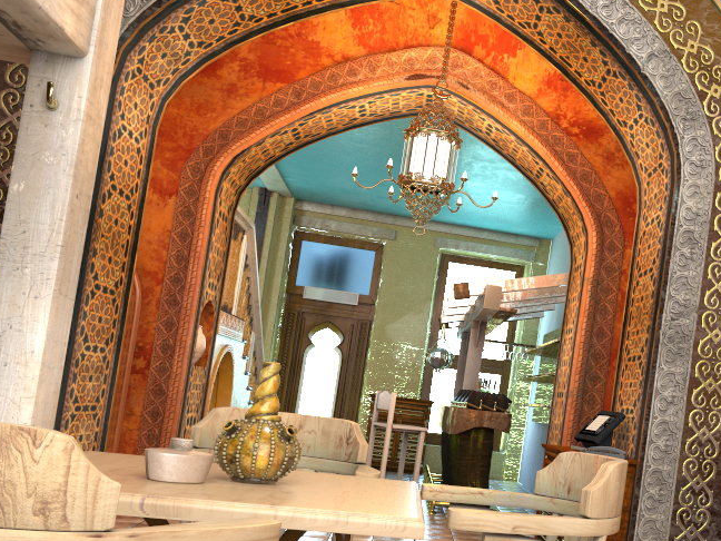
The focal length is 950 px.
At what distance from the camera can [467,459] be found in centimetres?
1074

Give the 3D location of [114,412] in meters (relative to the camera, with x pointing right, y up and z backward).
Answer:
(-2.12, -1.31, -9.45)

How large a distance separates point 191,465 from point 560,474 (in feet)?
3.91

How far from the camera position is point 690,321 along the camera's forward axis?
608 centimetres

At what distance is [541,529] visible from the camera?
2497 millimetres

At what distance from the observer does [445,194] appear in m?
8.80

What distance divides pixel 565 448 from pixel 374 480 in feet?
13.9

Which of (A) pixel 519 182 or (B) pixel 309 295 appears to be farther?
(B) pixel 309 295

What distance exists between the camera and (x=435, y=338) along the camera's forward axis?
17.3 metres

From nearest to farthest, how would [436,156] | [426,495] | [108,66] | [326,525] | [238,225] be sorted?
[326,525] → [426,495] → [108,66] → [436,156] → [238,225]

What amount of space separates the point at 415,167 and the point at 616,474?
20.3 feet

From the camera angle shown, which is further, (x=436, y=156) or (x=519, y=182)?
(x=519, y=182)

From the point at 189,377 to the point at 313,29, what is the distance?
3459mm

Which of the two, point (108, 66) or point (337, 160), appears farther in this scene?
point (337, 160)

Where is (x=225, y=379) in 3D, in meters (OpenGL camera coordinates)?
(-1.50, -1.28, -11.88)

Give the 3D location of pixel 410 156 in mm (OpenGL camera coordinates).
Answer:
(412, 987, -8606)

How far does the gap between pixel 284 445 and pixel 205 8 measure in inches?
188

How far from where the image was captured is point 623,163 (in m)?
9.58

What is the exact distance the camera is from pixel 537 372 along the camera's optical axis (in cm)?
1639

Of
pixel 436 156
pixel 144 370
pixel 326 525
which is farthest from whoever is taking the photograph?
pixel 144 370

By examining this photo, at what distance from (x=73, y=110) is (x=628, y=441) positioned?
408cm

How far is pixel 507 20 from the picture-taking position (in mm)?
7482

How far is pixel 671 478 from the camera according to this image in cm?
596
